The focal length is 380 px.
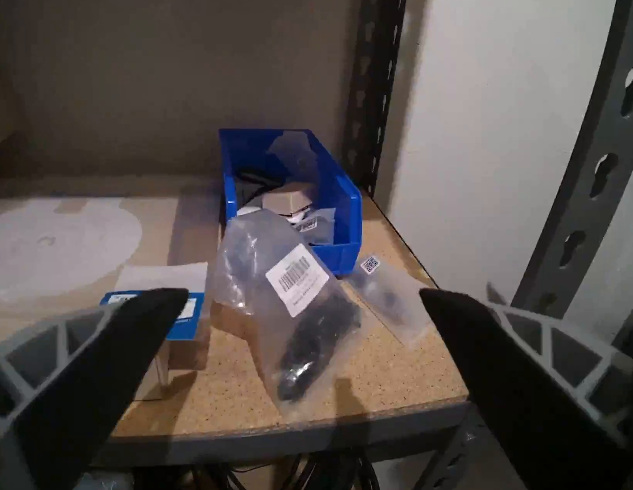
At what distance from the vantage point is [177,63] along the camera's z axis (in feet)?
1.233

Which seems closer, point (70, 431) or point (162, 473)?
point (70, 431)

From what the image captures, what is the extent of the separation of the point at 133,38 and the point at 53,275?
0.274m

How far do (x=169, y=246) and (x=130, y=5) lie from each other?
0.271m

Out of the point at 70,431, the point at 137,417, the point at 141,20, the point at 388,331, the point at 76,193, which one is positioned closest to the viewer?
the point at 70,431

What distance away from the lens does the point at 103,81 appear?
1.207ft

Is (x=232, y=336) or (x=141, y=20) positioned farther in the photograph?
(x=141, y=20)

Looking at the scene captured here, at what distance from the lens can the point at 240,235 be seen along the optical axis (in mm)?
225

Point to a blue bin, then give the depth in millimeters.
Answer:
(340,243), 317 millimeters

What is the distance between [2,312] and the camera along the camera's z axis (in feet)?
0.597

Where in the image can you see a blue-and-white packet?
(190, 318)

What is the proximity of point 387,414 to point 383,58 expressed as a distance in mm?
351

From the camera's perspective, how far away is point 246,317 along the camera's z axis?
0.890 ft

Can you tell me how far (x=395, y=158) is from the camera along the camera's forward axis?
50.4 centimetres

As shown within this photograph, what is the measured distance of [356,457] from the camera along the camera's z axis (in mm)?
493

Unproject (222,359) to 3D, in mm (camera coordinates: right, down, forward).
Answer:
(-59, 74, 239)

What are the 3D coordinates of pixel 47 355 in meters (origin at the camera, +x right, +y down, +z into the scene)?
(-0.055, 0.024, 0.072)

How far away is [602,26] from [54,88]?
72.9cm

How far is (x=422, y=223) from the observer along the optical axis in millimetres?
578

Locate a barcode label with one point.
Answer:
[296, 311]

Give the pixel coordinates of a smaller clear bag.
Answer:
(388, 295)
